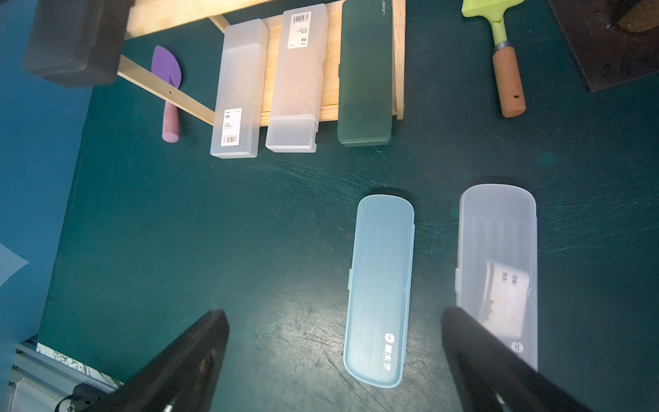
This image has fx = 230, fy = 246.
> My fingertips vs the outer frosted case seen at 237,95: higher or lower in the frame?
The fingertips are lower in the frame.
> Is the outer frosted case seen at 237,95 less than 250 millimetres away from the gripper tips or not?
Nope.
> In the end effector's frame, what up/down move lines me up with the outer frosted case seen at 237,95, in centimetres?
You'd move 5.7 centimetres up.
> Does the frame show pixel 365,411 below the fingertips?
Yep.
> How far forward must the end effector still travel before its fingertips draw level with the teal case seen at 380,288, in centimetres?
Approx. 15.2 centimetres.
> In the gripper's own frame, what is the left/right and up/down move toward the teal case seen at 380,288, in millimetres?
It's 63 millimetres to the right and 142 millimetres down.
